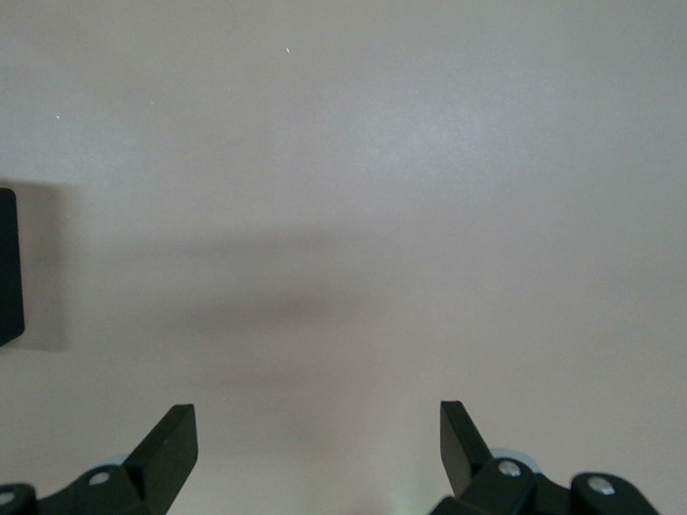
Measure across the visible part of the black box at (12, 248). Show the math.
Actual size ≈ 21.6 cm
Endpoints: (12, 190), (12, 339)
Size in pixels = 339 − 190 = 149 px
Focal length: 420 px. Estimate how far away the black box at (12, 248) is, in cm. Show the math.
Depth = focal length × actual size ÷ size in pixels = 420 × 21.6 ÷ 149 = 60.9 cm
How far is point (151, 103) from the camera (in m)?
0.559
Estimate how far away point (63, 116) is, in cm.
56.6
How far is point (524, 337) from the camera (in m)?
0.605
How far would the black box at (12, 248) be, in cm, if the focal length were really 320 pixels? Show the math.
Depth = focal length × actual size ÷ size in pixels = 320 × 21.6 ÷ 149 = 46.4 cm
